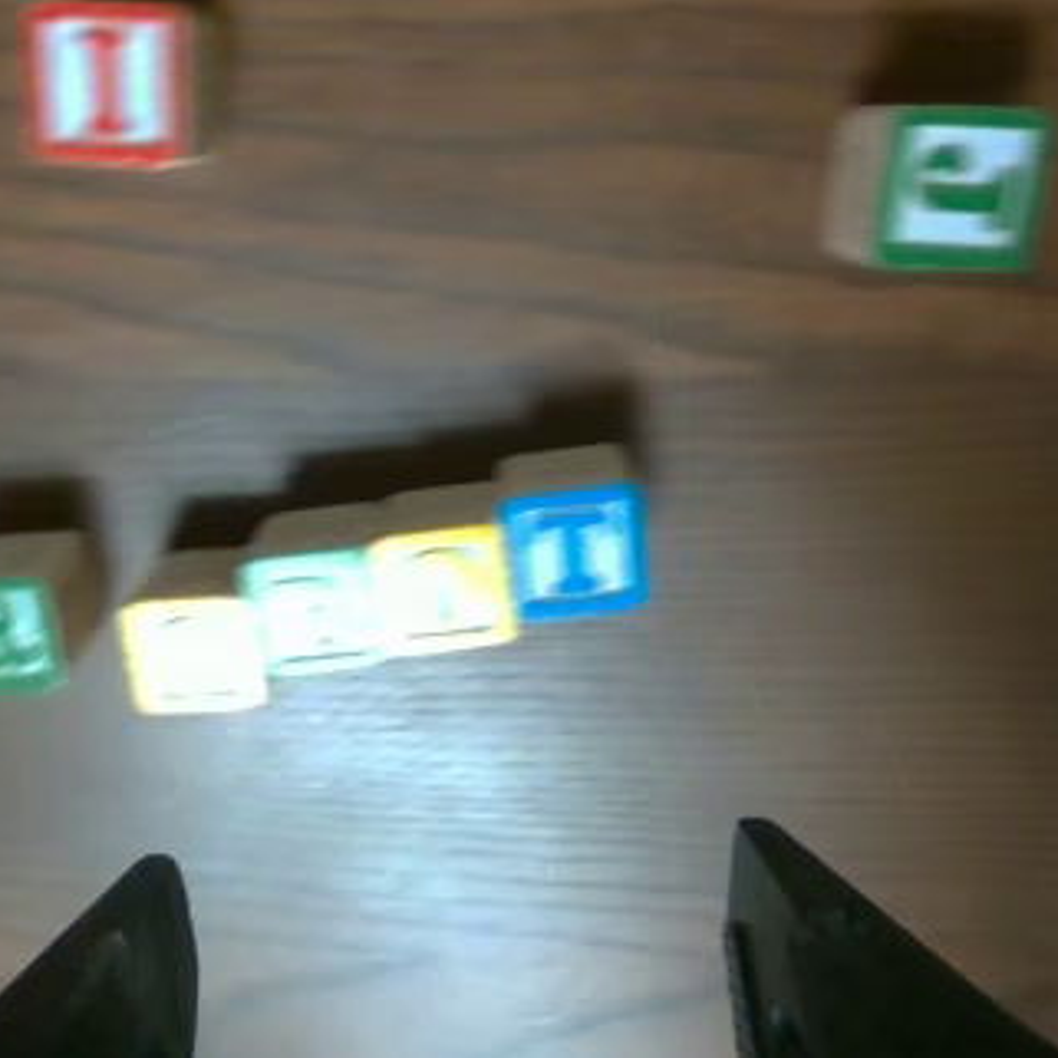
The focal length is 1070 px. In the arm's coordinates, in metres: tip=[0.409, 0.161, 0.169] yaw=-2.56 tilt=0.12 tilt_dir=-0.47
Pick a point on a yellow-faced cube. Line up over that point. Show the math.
Yellow-faced cube: pixel (443, 581)
Going straight down, the gripper lands at: (476, 445)
Offset right in the image ≈ -0.006 m
Offset up in the image ≈ -0.024 m
Image right, in the arm's axes = (cos(yaw), sin(yaw)) = (cos(-2.56), sin(-2.56)) = (-0.836, -0.549)
Image up, in the arm's axes = (-sin(yaw), cos(yaw)) = (0.549, -0.836)
Move = offset right × image right + offset up × image up = -0.006 × (-0.836, -0.549) + (-0.024) × (0.549, -0.836) = (-0.008, 0.023) m
New position = tip + move = (0.409, 0.161) + (-0.008, 0.023) = (0.401, 0.184) m
Distance to move = √((-0.008)² + 0.023²) = 0.024 m
Lined up before the move (within 0.02 m)? 0.024 ≥ 0.02, so no
